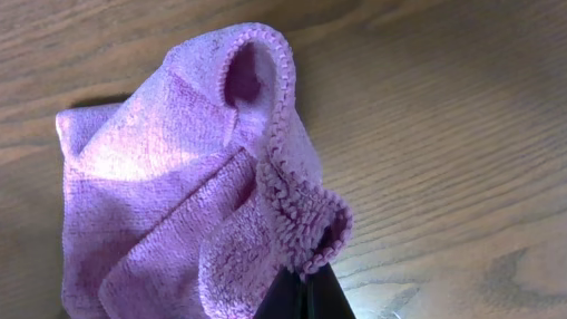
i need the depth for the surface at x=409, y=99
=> 246 mm
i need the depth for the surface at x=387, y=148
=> 247 mm
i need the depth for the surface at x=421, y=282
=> 245 mm
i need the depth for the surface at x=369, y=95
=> 248 mm
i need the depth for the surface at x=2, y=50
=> 269 mm
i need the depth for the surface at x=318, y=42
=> 251 mm
